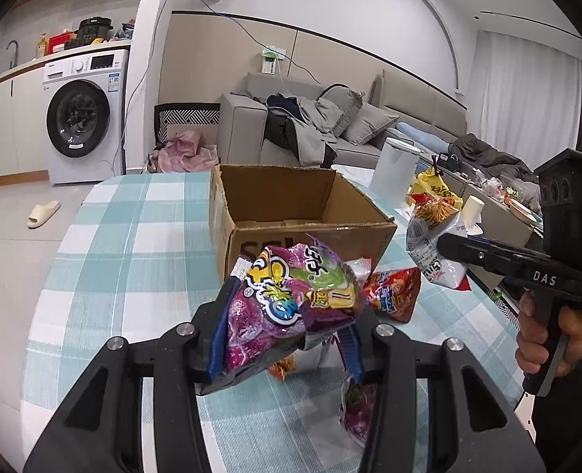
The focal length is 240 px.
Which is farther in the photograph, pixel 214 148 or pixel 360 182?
pixel 214 148

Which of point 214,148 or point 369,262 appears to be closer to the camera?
point 369,262

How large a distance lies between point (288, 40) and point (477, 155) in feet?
7.91

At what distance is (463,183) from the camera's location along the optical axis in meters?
1.25

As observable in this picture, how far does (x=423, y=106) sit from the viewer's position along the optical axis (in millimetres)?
2727

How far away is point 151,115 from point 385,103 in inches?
102.90

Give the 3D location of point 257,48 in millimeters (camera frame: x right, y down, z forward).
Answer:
(-341, -1958, 1985)

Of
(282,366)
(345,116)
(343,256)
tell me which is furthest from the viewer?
(345,116)

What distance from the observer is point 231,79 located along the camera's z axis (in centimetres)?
211.4

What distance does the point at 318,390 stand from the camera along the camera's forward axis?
239 millimetres

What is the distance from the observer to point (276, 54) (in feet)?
6.78

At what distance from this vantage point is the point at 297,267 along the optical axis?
101mm

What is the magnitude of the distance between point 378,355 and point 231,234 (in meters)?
0.21

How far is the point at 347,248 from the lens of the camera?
32.5 cm

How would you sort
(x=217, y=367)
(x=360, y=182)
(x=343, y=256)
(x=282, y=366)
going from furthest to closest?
(x=360, y=182) → (x=343, y=256) → (x=282, y=366) → (x=217, y=367)

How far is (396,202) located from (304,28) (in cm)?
233.9

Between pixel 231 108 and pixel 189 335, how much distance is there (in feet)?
5.34

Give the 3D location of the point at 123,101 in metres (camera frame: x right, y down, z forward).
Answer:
(-1.158, -0.904, 1.189)

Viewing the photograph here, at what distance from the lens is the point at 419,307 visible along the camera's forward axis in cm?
38.2

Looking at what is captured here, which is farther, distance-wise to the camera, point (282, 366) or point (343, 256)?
point (343, 256)

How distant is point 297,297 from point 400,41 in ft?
12.16

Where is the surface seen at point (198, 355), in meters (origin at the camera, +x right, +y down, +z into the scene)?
(-0.030, 0.040, 0.071)

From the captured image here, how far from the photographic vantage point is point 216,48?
1856 mm
